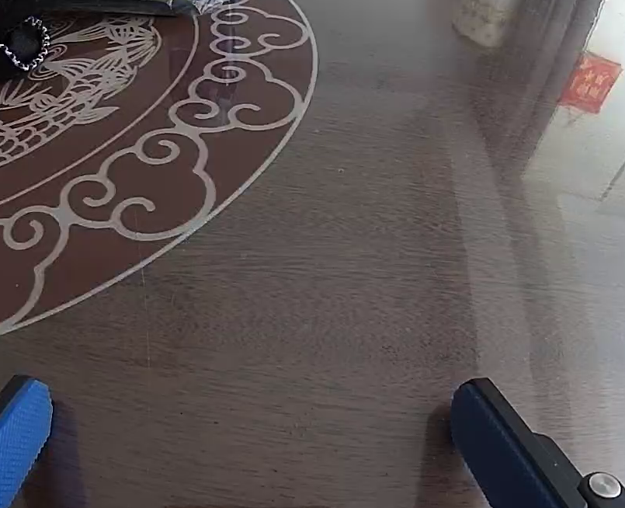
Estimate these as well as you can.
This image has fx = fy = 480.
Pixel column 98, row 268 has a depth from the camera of 5.8 inches.
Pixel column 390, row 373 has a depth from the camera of 5.4 inches.
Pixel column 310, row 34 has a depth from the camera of 9.6 inches.
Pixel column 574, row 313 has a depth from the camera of 6.2 inches.
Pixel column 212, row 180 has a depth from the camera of 6.8 inches.
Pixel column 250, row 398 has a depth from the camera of 5.1 inches.
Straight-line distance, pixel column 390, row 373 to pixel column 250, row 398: 1.6 inches.
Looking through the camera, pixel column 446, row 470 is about 4.8 inches away.
